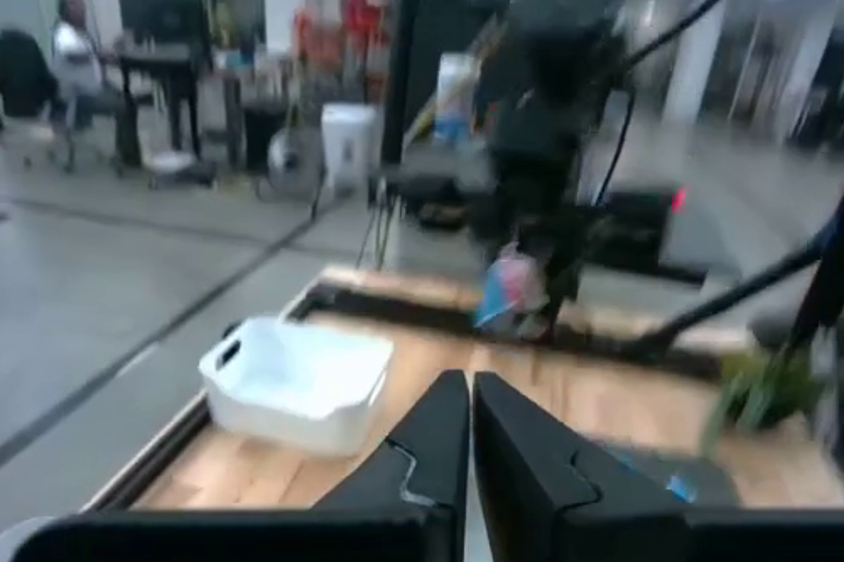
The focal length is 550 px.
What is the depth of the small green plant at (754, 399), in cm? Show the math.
Actual span ≈ 11.8 cm
Endpoints: (735, 355), (767, 428)
Span in the image = √((767 - 735)² + (428 - 355)²) = 80 px
Depth = focal length × actual span / span in the image = 550 × 11.8 / 80 = 81.1 cm
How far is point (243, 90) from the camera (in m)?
4.155
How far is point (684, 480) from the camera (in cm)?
71.4
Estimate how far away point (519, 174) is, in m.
0.339
